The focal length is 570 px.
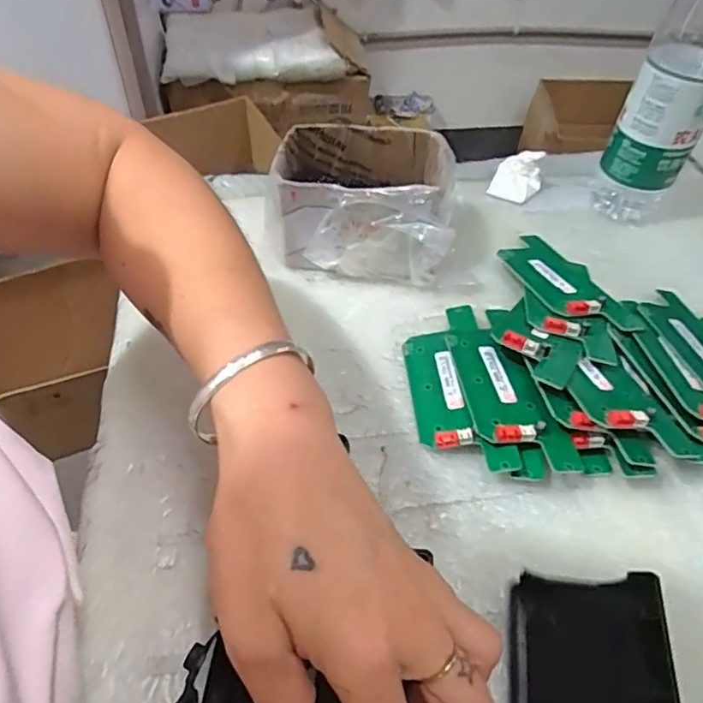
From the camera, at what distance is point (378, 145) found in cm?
46.5

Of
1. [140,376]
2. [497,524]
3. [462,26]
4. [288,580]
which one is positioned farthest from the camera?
[462,26]

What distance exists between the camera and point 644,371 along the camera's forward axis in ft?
1.240

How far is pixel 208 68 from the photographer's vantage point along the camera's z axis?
1383mm

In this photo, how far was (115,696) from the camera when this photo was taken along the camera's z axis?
25.8cm

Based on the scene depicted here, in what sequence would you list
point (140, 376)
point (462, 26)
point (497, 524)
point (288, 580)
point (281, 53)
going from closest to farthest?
1. point (288, 580)
2. point (497, 524)
3. point (140, 376)
4. point (281, 53)
5. point (462, 26)

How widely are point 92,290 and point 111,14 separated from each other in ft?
1.745

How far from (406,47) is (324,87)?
566mm

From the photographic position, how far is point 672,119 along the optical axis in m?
0.443

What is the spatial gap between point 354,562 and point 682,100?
16.77 inches

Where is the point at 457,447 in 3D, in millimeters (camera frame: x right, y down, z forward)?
(64, 59, 352)

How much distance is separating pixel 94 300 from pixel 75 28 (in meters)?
0.543

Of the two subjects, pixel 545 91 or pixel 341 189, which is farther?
pixel 545 91

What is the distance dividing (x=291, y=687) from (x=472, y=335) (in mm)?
264

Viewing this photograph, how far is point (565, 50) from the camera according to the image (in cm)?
189.0

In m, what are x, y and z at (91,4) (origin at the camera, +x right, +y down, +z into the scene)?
(-0.496, -0.659, 1.074)

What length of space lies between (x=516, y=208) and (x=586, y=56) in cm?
165.4

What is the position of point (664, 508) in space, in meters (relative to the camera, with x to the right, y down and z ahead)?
(0.180, 0.090, 0.338)

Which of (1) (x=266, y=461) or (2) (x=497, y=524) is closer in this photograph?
(1) (x=266, y=461)

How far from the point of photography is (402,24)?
192.3cm

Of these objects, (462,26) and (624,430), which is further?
(462,26)

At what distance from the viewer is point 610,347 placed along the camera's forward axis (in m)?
0.390

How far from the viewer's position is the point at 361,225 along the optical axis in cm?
42.2
